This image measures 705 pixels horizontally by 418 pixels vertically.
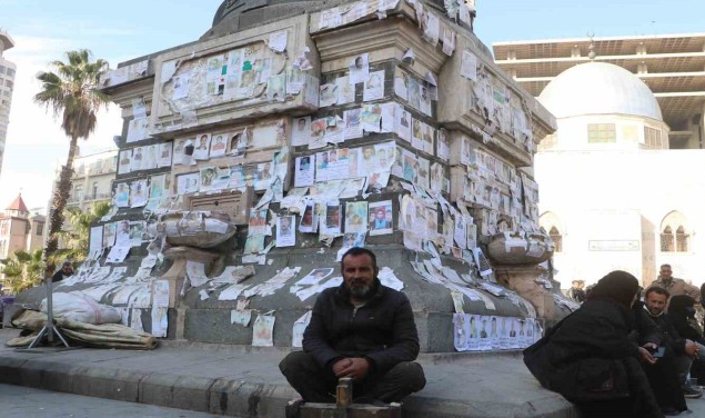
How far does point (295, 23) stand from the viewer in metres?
6.98

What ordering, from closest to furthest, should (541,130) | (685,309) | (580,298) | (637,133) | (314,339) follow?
1. (314,339)
2. (685,309)
3. (541,130)
4. (580,298)
5. (637,133)

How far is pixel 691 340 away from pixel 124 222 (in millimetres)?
6556

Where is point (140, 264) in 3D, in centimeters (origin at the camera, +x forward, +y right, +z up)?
(758, -253, -66)

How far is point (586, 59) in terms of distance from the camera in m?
58.8

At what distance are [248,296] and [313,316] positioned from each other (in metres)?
2.50

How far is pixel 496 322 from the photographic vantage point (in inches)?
234

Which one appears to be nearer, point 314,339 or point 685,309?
point 314,339

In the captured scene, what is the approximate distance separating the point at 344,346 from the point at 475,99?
4.59 meters

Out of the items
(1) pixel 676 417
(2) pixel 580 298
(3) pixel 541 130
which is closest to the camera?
(1) pixel 676 417

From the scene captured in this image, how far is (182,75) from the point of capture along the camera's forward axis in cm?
788

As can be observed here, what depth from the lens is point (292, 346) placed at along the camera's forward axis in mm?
5402

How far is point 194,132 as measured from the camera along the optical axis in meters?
7.72

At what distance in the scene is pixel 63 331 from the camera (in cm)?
604

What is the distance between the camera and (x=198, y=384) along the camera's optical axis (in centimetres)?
414

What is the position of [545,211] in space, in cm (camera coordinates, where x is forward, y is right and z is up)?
(3309, 1033, -15)

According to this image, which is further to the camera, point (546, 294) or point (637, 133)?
point (637, 133)

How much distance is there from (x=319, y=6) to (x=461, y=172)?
250cm

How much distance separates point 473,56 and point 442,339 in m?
3.72

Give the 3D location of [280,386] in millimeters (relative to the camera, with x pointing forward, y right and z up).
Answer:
(3837, -442, -1086)

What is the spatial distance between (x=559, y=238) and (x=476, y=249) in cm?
2720

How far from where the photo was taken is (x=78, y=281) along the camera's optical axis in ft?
26.1

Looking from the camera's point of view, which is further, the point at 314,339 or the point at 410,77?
the point at 410,77
